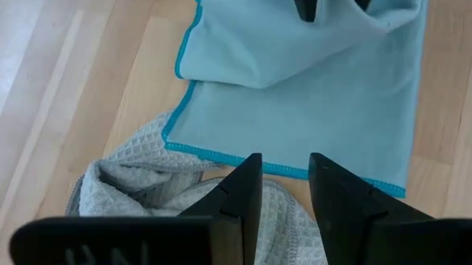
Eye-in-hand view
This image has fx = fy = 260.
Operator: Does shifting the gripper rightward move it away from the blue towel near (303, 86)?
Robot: No.
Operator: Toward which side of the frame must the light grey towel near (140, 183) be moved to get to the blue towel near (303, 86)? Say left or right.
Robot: right
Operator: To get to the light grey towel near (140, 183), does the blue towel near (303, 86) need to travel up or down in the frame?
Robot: down
